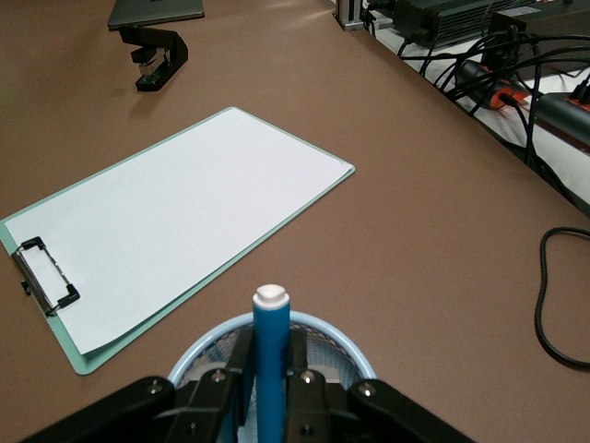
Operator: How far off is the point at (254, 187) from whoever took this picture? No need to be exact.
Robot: About 0.37 metres.
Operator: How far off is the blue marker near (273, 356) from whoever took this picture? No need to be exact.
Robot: About 0.15 metres.
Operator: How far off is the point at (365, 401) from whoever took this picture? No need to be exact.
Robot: About 0.11 metres.
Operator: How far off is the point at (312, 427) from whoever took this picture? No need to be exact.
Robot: About 0.09 metres.
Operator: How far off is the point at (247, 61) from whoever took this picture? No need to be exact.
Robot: About 0.61 metres.
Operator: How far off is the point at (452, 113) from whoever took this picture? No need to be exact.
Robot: About 0.46 metres.
